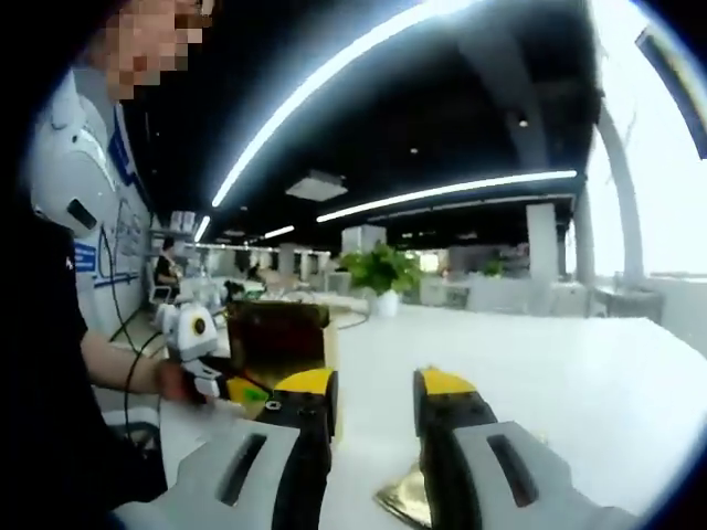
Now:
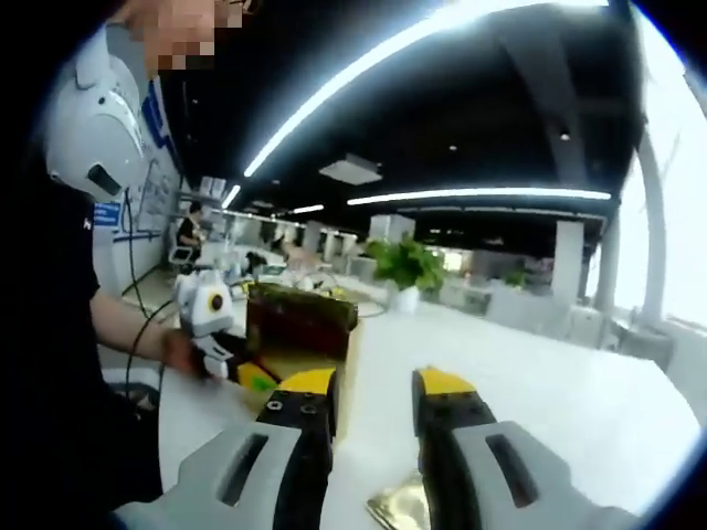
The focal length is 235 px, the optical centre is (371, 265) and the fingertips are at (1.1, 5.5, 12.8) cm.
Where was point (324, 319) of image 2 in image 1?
[299, 322]
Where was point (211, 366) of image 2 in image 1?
[202, 386]
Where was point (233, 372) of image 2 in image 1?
[224, 389]
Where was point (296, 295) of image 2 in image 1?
[272, 304]
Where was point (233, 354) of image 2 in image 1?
[221, 373]
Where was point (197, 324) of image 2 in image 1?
[183, 349]
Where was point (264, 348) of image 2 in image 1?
[249, 362]
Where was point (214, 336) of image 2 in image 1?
[202, 359]
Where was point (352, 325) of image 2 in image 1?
[325, 321]
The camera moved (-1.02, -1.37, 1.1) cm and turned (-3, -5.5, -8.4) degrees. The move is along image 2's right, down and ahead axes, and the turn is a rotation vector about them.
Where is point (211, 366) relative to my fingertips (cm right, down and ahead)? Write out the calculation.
Match in image 1: (202, 386)
Lens distortion: too large to triangulate
Depth ≈ 20.8 cm
Right of the camera ≈ -18.7 cm
Down from the camera ≈ 11.8 cm
From the fingertips = (right, down, depth) − fingertips = (-18.7, 11.8, 20.8) − (1.1, 5.5, 12.8) = (-19.8, 6.3, 8.0) cm
Between the fingers? no
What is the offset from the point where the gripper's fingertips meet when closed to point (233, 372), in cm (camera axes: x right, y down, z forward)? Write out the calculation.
Match in image 1: (224, 389)
Lens distortion: too large to triangulate
Depth ≈ 21.0 cm
Right of the camera ≈ -15.5 cm
Down from the camera ≈ 12.1 cm
From the fingertips = (right, down, depth) − fingertips = (-15.5, 12.1, 21.0) − (1.1, 5.5, 12.8) = (-16.6, 6.6, 8.2) cm
Between the fingers? no
